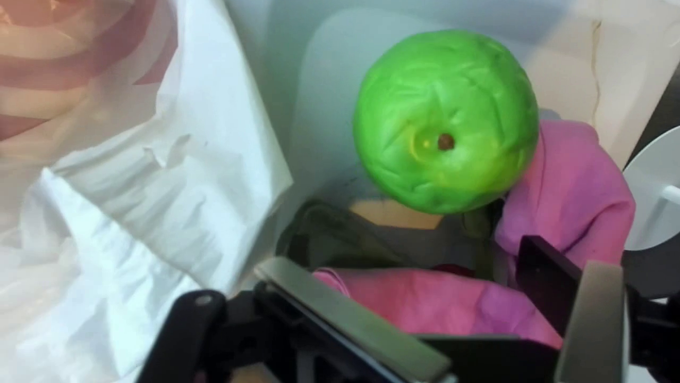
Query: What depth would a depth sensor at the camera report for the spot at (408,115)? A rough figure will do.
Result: 6 inches.
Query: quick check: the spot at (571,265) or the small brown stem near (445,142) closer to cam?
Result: That's the spot at (571,265).
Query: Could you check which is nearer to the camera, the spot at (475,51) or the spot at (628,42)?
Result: The spot at (475,51).
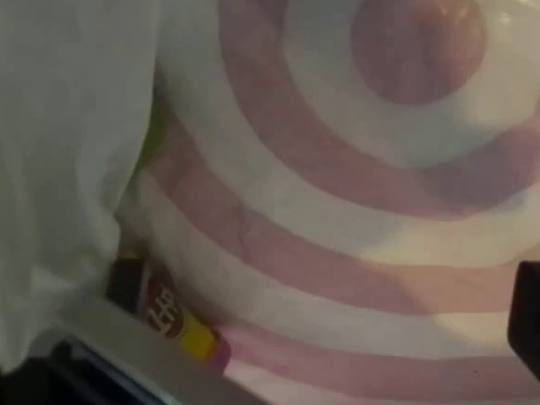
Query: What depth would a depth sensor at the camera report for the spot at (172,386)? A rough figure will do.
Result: 4 inches.
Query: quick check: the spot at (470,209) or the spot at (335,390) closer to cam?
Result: That's the spot at (470,209).
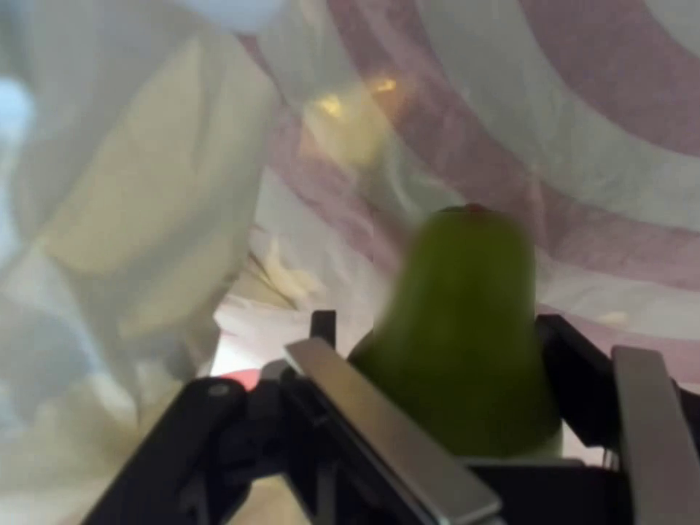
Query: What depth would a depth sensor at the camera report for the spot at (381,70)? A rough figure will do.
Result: 5 inches.
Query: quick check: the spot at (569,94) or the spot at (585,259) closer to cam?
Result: That's the spot at (569,94).
